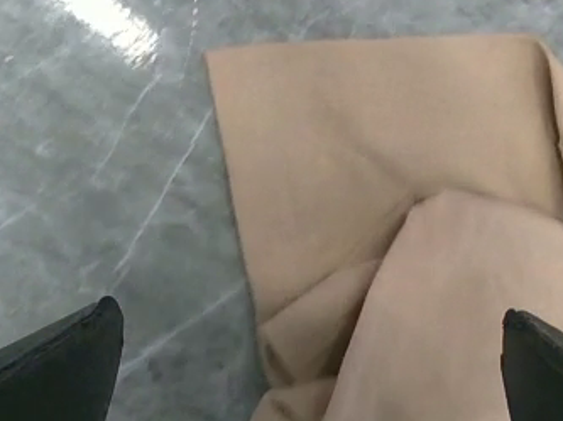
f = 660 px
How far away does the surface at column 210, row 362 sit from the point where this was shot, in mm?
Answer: 253 millimeters
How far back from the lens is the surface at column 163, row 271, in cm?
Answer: 24.3 centimeters
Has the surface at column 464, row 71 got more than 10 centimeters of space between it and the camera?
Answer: Yes
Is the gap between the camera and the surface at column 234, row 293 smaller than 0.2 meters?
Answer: No
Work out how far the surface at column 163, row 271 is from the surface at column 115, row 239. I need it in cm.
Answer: 2.0 centimeters
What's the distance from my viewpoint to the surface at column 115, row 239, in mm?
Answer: 237 millimeters
